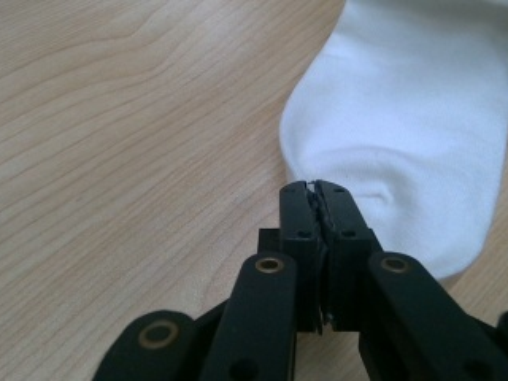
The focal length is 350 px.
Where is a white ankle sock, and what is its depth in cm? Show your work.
Location: (394, 130)
Edge pixels: (290, 97), (503, 149)
Size in pixels = √((503 - 290)² + (149 - 97)²) = 219 px
Real size ≈ 8.0 cm
Depth = focal length · real size / size in pixels = 350 · 8.0 / 219 = 12.8 cm
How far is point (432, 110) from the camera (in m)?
0.123
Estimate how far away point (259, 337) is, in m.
0.053
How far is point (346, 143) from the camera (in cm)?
11.4
